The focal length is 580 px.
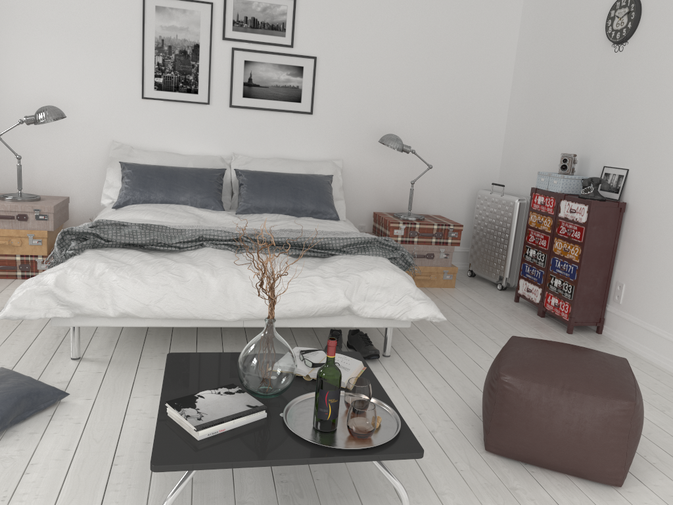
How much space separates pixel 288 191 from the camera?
15.1ft

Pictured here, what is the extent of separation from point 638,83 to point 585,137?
0.59 meters

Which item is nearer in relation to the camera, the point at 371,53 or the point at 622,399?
the point at 622,399

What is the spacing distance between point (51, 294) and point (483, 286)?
3.59 meters

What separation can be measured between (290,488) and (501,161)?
14.1 feet

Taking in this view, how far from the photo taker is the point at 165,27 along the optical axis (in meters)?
4.72

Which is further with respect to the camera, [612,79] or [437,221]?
[437,221]

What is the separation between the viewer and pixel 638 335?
379cm

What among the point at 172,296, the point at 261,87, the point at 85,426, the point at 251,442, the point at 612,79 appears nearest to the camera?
the point at 251,442

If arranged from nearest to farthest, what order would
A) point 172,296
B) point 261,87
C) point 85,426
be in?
point 85,426 → point 172,296 → point 261,87

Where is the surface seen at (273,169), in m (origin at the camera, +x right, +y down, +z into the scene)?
(-0.52, -0.69, 4.85)

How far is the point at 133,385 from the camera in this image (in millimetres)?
2755

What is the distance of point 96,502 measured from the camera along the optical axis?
1.92m

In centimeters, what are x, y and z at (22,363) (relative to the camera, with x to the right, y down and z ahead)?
(-156, 55, 289)

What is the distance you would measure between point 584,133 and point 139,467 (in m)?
3.84

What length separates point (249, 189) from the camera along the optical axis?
4.56 m

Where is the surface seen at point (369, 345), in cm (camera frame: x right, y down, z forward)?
(19, 53, 330)

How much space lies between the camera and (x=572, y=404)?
7.27ft

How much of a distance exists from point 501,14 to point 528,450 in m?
4.27

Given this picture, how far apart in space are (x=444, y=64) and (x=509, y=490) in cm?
407

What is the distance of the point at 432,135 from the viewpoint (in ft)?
17.8

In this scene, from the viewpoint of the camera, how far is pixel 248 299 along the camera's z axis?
116 inches

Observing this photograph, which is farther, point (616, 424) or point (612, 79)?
point (612, 79)
